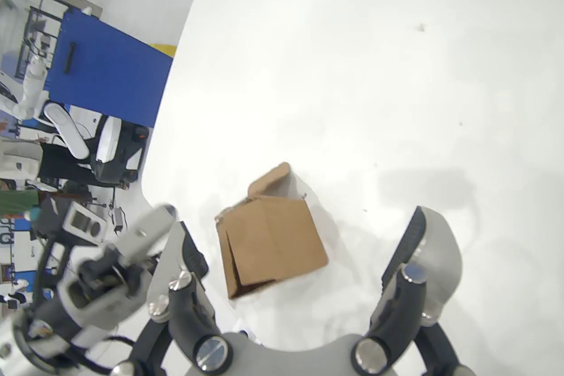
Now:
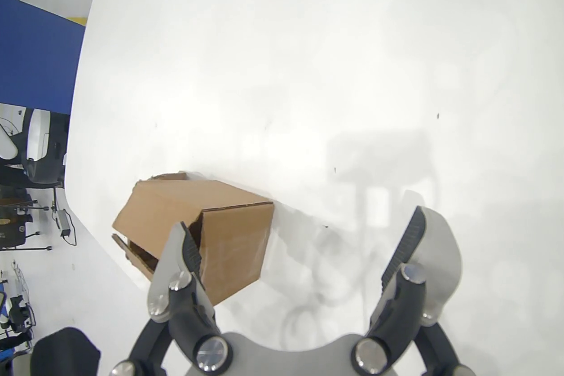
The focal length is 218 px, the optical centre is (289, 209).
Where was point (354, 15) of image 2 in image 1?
[403, 49]
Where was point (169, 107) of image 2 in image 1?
[244, 117]
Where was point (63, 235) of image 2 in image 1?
[115, 230]
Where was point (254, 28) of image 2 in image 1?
[321, 58]
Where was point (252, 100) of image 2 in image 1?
[315, 112]
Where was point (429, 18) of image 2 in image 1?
[463, 51]
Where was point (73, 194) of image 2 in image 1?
[149, 185]
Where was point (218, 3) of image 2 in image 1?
[293, 40]
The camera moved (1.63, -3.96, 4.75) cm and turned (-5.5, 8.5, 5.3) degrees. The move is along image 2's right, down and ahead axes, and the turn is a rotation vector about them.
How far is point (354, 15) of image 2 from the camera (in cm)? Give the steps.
Match in image 1: (403, 49)
Lens distortion: too large to triangulate
Depth ≈ 15.7 cm
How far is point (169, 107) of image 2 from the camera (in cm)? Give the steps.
Match in image 1: (244, 117)
Lens distortion: too large to triangulate
Depth ≈ 25.5 cm
